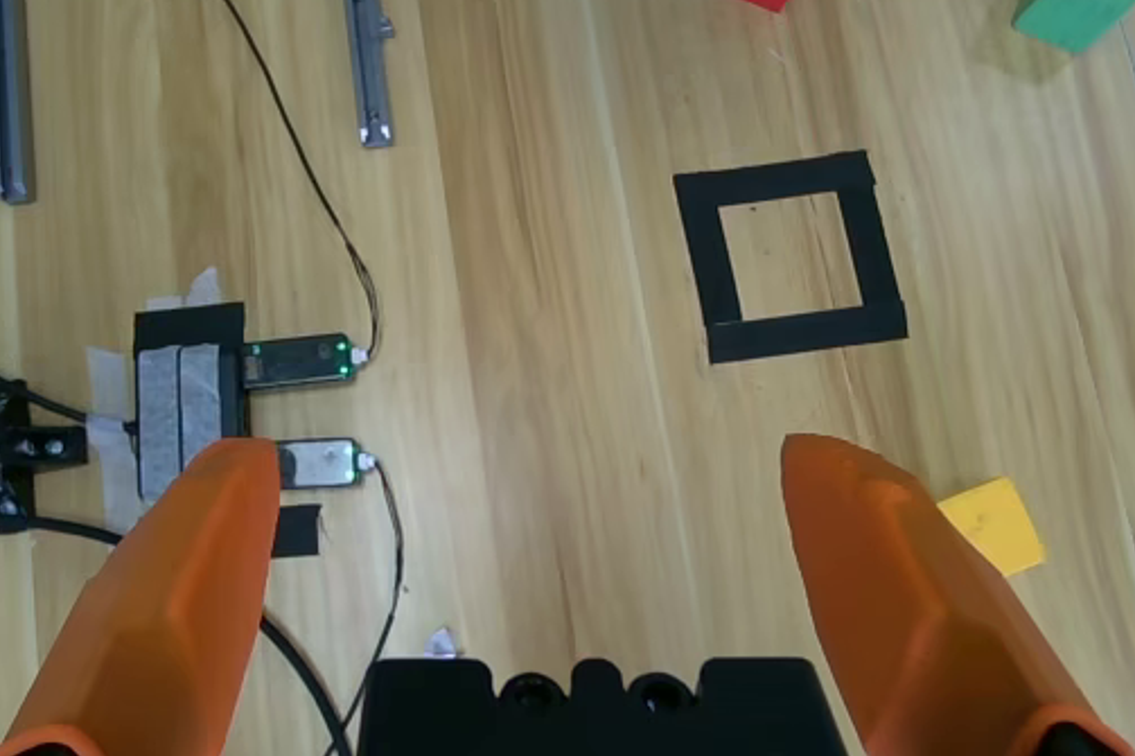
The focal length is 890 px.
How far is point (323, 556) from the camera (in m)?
0.43
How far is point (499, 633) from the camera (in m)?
0.42
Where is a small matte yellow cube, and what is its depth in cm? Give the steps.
Pixel: (989, 513)
Edges: (974, 489), (1014, 575)
Size in pixels = sqrt((1014 - 974)**2 + (575 - 489)**2) = 95 px
Actual size ~ 4.1 cm
Distance from the camera = focal length * actual size / size in pixels = 890 * 4.1 / 95 = 38.4 cm
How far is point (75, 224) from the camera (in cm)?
45.6
